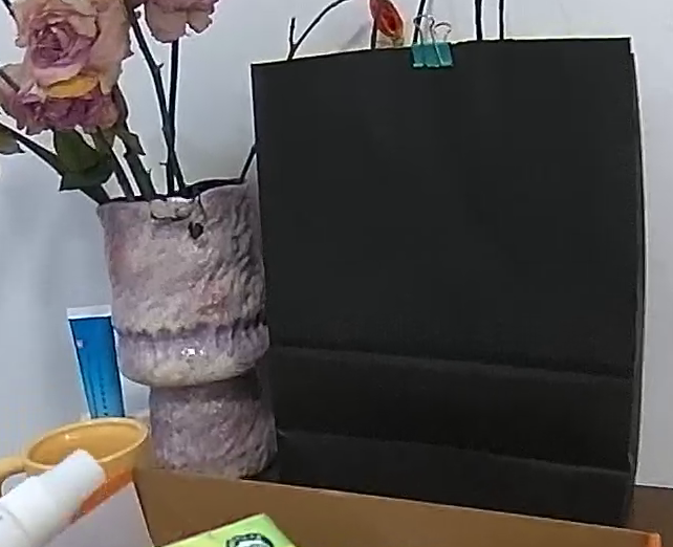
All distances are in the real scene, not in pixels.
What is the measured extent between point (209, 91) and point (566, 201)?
348 mm

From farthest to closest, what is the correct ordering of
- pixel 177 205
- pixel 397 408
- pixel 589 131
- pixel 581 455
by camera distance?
1. pixel 177 205
2. pixel 397 408
3. pixel 581 455
4. pixel 589 131

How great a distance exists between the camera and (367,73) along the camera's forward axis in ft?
1.613

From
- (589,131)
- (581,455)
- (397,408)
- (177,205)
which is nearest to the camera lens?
(589,131)

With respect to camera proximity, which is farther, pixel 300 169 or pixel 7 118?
pixel 7 118

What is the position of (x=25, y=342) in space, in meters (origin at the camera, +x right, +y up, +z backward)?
(-0.346, -0.067, -0.823)

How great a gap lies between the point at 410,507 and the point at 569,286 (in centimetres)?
16.1

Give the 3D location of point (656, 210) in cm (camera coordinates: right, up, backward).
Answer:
(23.5, 5.6, -54.6)

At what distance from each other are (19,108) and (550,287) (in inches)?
14.16

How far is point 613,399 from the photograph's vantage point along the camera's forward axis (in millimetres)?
451

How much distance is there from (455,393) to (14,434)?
1.971ft

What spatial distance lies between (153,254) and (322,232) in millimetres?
137

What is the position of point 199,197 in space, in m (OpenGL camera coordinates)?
(-0.099, 0.058, -0.568)

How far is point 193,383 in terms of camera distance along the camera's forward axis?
592 millimetres

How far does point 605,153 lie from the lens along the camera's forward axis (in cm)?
42.7

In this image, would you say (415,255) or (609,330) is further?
(415,255)

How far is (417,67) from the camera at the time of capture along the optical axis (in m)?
0.476

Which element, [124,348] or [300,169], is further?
[124,348]

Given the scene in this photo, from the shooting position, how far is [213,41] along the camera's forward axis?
0.657m

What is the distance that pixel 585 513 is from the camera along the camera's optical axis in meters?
0.470

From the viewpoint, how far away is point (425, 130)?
480mm

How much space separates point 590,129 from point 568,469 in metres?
0.212

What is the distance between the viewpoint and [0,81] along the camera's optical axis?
1.901 feet
